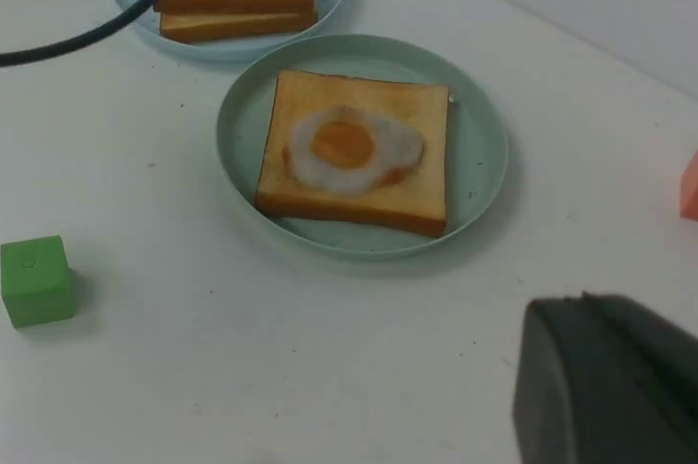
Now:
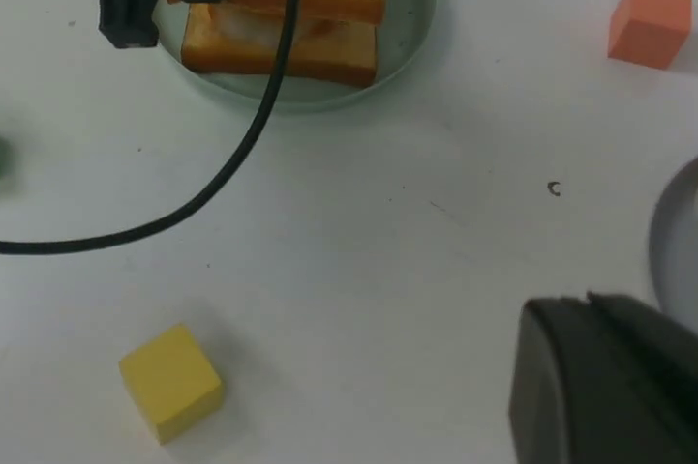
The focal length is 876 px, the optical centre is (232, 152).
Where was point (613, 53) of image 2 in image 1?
[685, 213]
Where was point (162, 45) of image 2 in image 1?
[236, 190]
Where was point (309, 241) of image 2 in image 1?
[379, 394]
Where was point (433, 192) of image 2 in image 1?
[505, 349]
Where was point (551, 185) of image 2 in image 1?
hidden
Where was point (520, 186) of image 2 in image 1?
hidden
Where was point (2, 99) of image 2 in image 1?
[82, 238]
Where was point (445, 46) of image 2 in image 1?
[515, 200]
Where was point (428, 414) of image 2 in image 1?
out of view
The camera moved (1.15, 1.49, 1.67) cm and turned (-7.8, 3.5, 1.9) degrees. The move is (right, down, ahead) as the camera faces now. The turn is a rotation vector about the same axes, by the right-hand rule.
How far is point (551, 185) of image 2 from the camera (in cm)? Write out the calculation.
Same point in image 1: hidden, so can't triangulate
Depth ≈ 49.6 cm
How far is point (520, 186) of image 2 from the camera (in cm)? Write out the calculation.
Same point in image 1: hidden, so can't triangulate
Depth ≈ 49.6 cm
